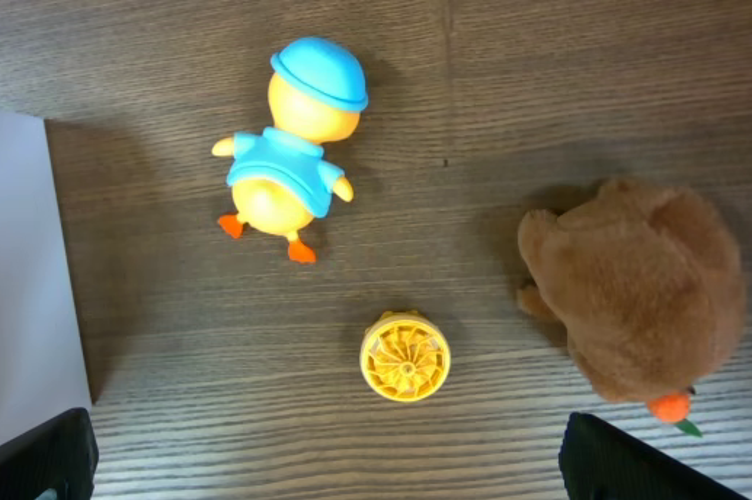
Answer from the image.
- Suppose someone mistakenly exchanged the positions of the brown plush toy near (x=632, y=259) and the duck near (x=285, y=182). Would the duck end up on the left or right of the brown plush toy near (x=632, y=259) from this camera's view? Return JSON.
- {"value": "right"}
- If the brown plush toy near (x=632, y=259) is towed to the right on screen, is it being pulled toward the round yellow ribbed toy near (x=405, y=348)? Return JSON.
- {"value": "no"}
- After a quarter turn clockwise of the image, which of the duck or the brown plush toy near (x=632, y=259) lies closer to the right edge? Return JSON.
- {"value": "the duck"}
- Suppose the image were accidentally flipped horizontally. Would the round yellow ribbed toy near (x=405, y=348) then show up to the right or left of the duck? Return JSON.
- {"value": "left"}
